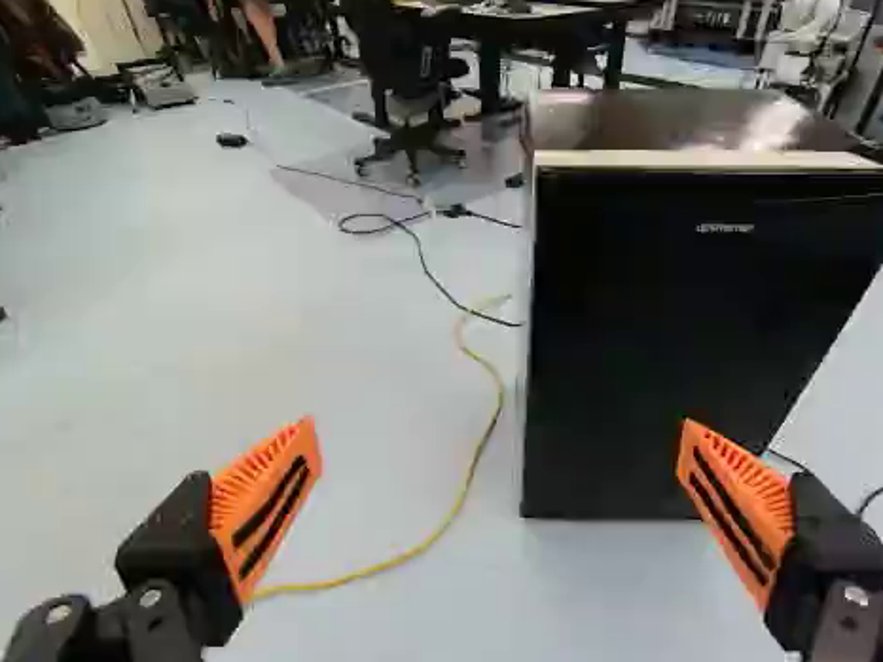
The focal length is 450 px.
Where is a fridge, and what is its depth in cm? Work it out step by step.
Location: (698, 346)
Edges: (527, 300), (856, 305)
Size in pixels = √((856 − 527)² + (305 − 300)²) = 329 px
Physical size ≈ 45.8 cm
Depth = focal length × physical size ÷ size in pixels = 450 × 45.8 ÷ 329 = 62.6 cm
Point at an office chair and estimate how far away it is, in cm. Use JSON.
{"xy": [395, 42], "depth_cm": 194.4}
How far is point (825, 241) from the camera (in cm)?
56.3
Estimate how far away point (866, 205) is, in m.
0.531
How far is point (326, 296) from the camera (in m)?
1.659
